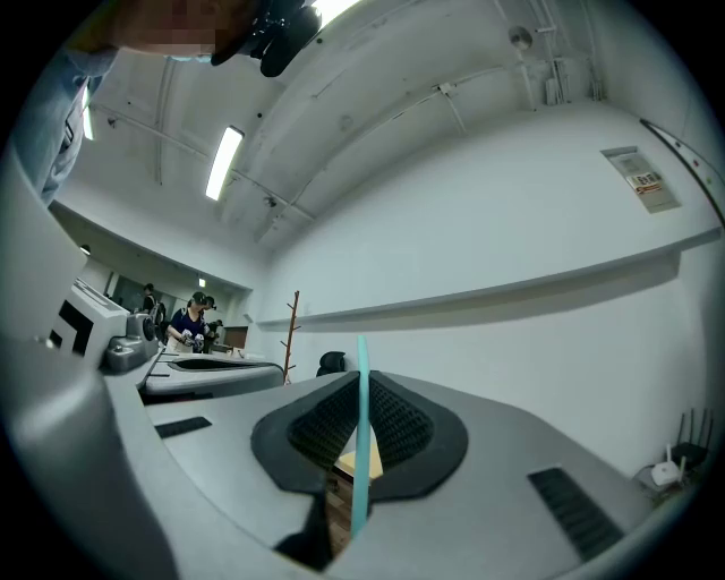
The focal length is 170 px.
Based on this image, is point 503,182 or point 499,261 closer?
point 499,261

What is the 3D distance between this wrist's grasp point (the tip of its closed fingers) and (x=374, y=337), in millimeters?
1254

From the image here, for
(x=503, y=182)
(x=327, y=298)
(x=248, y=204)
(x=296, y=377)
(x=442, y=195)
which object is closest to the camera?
(x=503, y=182)

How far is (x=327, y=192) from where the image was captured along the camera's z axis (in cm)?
215.2

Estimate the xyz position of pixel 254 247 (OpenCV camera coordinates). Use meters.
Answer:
(-2.410, -0.882, 3.334)

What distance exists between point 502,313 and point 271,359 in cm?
290.2

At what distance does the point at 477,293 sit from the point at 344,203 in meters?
1.89

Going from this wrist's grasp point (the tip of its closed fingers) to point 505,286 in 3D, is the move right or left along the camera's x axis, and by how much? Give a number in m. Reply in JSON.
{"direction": "right", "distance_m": 0.723}

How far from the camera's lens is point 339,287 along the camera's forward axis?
61.10 inches

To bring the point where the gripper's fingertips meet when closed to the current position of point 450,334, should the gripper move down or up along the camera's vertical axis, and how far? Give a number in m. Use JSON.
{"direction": "down", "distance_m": 0.233}

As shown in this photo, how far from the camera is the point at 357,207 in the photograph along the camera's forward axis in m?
1.84

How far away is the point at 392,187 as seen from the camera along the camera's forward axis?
1.55 m

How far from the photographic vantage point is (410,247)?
116.9cm

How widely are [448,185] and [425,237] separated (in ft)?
1.62

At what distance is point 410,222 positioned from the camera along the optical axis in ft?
4.08

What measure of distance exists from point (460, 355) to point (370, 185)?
1.93 metres

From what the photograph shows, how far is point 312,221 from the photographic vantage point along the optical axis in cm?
262.9

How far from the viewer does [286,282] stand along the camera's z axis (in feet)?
8.12

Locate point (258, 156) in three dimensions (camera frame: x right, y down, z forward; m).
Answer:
(-1.413, -1.761, 1.748)

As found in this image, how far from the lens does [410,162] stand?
4.957ft

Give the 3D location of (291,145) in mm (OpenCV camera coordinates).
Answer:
(-894, -1762, 1662)

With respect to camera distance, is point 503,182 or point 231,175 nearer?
point 503,182

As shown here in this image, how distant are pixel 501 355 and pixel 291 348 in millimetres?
2191

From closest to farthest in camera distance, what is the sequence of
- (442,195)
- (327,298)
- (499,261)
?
(499,261) → (442,195) → (327,298)

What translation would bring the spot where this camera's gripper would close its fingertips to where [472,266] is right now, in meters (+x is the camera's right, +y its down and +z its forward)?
(0.602, -0.167, 0.730)

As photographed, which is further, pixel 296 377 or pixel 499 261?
pixel 296 377

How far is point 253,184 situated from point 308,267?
146.4 centimetres
